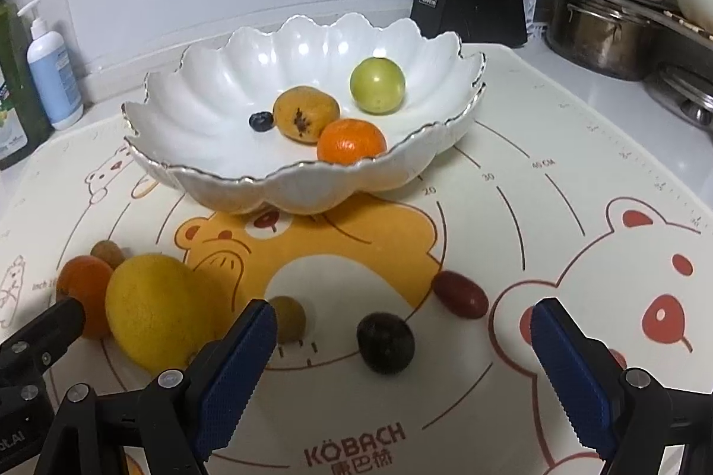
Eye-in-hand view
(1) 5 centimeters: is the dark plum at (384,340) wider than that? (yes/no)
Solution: No
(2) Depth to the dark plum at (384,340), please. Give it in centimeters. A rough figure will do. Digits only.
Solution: 15
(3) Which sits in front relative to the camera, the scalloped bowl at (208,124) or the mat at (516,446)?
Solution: mat
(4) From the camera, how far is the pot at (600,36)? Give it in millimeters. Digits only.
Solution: 442
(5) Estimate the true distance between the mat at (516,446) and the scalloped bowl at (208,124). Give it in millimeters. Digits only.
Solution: 332
